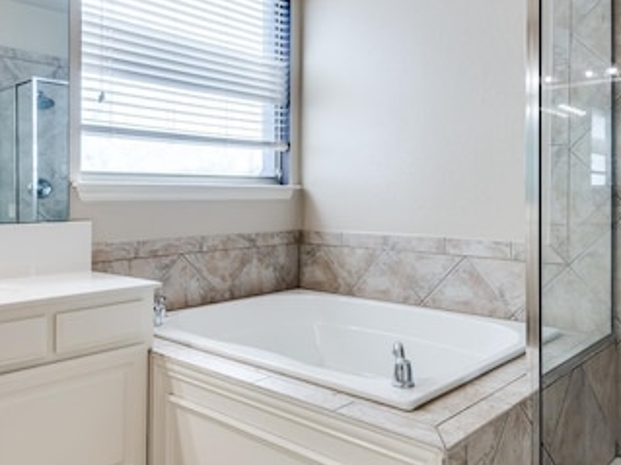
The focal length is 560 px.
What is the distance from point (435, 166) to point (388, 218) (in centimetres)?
38

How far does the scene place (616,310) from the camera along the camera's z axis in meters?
1.82

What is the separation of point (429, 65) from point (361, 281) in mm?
1146

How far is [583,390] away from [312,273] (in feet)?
5.47

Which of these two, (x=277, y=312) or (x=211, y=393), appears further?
(x=277, y=312)

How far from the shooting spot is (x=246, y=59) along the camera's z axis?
9.93 ft

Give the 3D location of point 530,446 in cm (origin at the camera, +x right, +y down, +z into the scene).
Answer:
(65, 62, 163)

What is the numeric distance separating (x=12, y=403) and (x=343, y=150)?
186 centimetres

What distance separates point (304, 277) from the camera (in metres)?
3.27

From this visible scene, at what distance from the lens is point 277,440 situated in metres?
1.66

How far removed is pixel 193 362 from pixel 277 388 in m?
0.39

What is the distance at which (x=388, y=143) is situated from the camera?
2799 millimetres

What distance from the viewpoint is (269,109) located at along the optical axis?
319cm

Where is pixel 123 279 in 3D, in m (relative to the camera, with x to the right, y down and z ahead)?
(-0.70, 0.17, 2.25)

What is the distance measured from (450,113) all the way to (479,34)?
37 cm

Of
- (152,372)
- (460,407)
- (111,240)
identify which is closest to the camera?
(460,407)

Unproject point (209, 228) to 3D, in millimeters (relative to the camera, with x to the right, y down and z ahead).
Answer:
(-491, -27, 2903)

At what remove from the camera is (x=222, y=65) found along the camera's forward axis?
2.94 m

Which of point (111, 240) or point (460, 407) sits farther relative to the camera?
point (111, 240)

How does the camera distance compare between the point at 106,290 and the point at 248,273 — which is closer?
the point at 106,290

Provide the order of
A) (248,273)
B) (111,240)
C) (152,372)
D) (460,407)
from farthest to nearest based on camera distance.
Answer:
(248,273) > (111,240) > (152,372) > (460,407)

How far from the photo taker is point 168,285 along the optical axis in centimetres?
273

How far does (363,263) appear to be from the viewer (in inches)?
116
